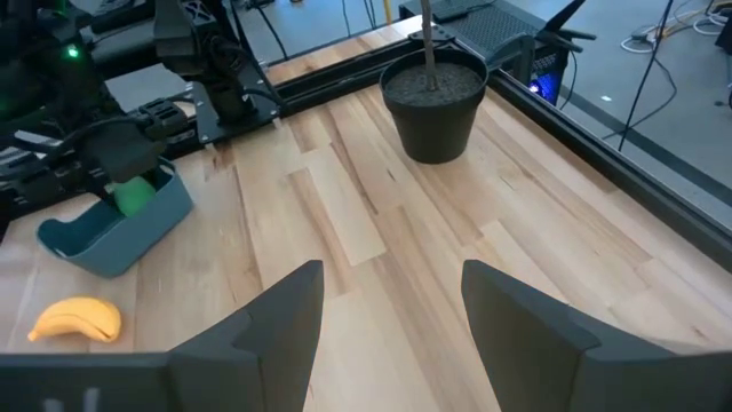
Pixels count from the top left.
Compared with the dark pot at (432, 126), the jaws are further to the left in the image.
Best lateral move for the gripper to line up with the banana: left.
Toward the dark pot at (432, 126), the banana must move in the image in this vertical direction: up.
